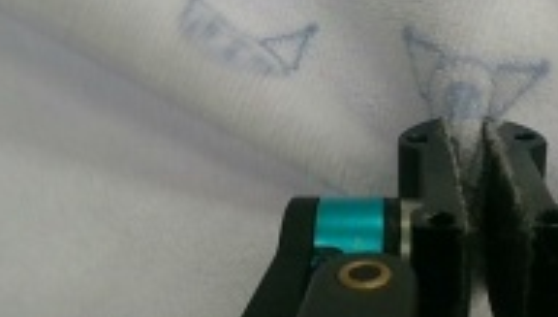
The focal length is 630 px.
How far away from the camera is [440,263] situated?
0.252 ft

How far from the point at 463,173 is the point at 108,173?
8.0 cm

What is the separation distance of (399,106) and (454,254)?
0.172 ft

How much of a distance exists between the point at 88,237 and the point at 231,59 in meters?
0.048

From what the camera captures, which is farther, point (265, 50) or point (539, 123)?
point (265, 50)

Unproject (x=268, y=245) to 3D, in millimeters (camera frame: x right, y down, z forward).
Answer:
(-1, 18, 130)

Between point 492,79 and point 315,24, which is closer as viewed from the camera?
point 492,79

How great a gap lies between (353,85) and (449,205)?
53 millimetres

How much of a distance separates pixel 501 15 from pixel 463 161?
0.032m

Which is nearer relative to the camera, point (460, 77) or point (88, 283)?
point (460, 77)

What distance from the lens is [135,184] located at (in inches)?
5.74

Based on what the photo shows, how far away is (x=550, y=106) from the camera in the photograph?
0.371 feet

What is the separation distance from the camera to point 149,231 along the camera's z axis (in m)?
0.141

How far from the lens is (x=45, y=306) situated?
13.6 centimetres

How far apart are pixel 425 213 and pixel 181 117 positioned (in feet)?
0.245

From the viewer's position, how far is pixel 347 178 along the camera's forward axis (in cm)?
12.0

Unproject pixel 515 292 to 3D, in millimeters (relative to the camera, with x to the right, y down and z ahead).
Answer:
(31, 17, 78)

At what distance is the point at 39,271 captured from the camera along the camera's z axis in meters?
0.140

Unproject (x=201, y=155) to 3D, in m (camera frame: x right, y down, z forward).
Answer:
(-0.015, -0.001, 0.138)

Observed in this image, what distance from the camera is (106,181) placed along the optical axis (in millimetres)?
147

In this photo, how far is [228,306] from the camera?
0.429 ft
